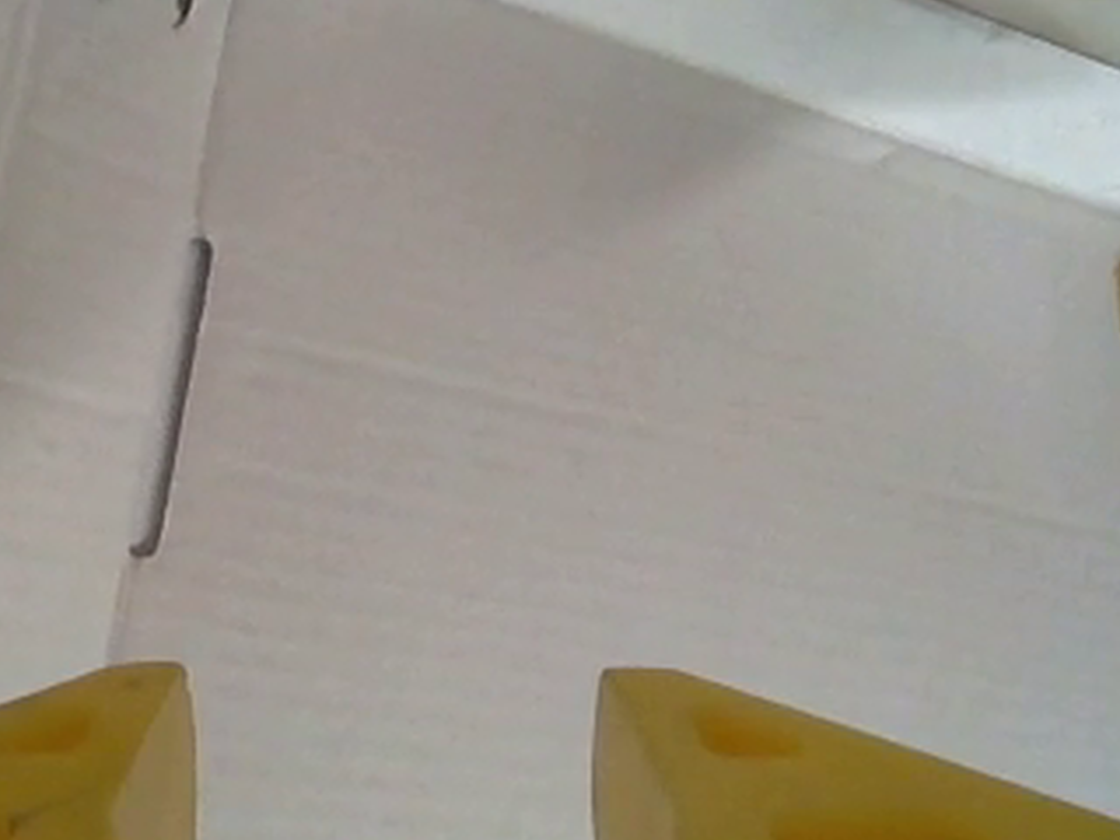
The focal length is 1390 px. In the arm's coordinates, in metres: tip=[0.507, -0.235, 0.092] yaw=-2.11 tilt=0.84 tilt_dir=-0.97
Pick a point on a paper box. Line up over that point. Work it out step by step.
Paper box: at (428, 306)
Spot straight below the gripper: (110, 689)
Gap right in the image ≈ 0.040 m
Gap up in the image ≈ 0.050 m
Image right, in the arm's axes = (cos(yaw), sin(yaw)) = (cos(-2.11), sin(-2.11)) = (-0.513, -0.858)
Image up, in the arm's axes = (-sin(yaw), cos(yaw)) = (0.858, -0.513)
Move = gap right × image right + gap up × image up = 0.040 × (-0.513, -0.858) + 0.050 × (0.858, -0.513) = (0.022, -0.060) m
New position = tip + move = (0.507, -0.235) + (0.022, -0.060) = (0.529, -0.295) m
Distance to move = √(0.022² + (-0.060)²) = 0.064 m
Already lined up (within 0.02 m)? 0.064 ≥ 0.02, so no
